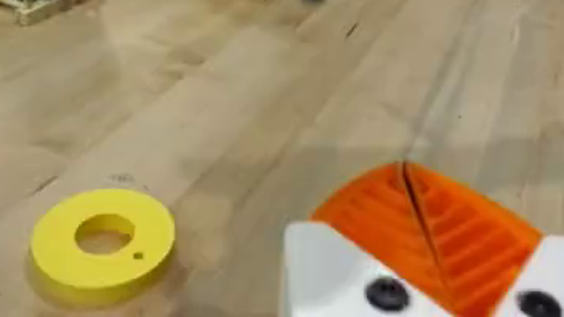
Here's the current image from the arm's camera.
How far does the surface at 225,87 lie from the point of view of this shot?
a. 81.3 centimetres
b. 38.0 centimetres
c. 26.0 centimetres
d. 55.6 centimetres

d

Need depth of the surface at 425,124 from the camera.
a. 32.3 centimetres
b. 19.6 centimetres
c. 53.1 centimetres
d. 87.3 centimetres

c

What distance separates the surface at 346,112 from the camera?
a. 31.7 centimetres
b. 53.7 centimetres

b

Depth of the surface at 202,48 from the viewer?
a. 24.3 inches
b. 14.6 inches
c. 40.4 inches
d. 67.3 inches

a

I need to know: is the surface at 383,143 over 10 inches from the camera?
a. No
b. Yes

b

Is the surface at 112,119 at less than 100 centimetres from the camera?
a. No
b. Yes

b

